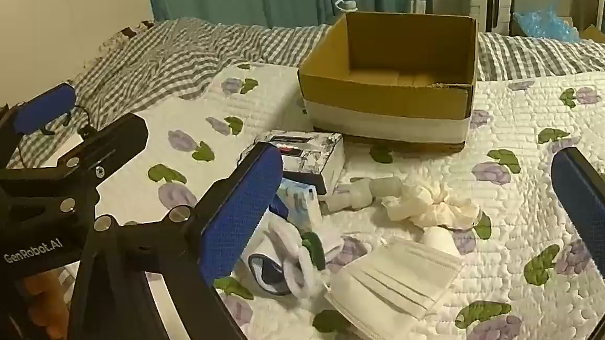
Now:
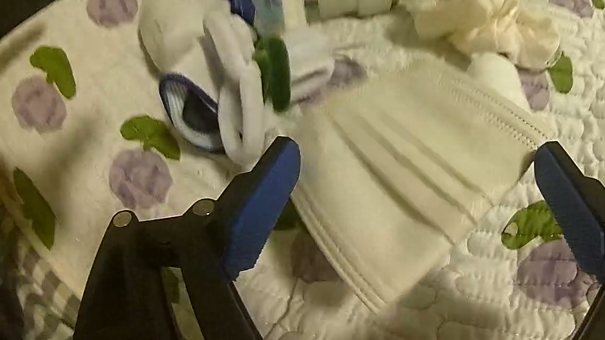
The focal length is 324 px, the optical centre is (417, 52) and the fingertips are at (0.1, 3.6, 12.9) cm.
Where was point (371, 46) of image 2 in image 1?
[364, 231]
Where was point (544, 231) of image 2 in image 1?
[480, 317]
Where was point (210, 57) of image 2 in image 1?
[275, 243]
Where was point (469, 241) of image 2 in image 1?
[436, 326]
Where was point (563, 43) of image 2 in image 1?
[485, 208]
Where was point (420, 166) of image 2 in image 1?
[398, 290]
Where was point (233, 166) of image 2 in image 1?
[293, 300]
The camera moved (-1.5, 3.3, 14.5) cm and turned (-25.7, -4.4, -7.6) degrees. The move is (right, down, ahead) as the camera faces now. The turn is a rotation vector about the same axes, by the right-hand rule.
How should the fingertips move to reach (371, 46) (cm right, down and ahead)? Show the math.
Match in image 1: (364, 231)
Lens distortion: too large to triangulate
Depth ≈ 20.3 cm
Right of the camera = (x - centre x) * depth / focal length = (371 - 417) * 20.3 / 324 = -2.9 cm
Down from the camera = (y - centre y) * depth / focal length = (46 - 52) * 20.3 / 324 = -0.4 cm
Offset = (right, down, depth) - fingertips = (-2.9, -0.4, 20.3) - (0.1, 3.6, 12.9) = (-3.0, -4.0, 7.4) cm
Between the fingers? no
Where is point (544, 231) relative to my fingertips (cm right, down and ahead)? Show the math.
Match in image 1: (480, 317)
Lens distortion: too large to triangulate
Depth ≈ 13.8 cm
Right of the camera ≈ 6.5 cm
Down from the camera ≈ 9.1 cm
Offset = (right, down, depth) - fingertips = (6.5, 9.1, 13.8) - (0.1, 3.6, 12.9) = (6.4, 5.5, 0.9) cm
Between the fingers? no
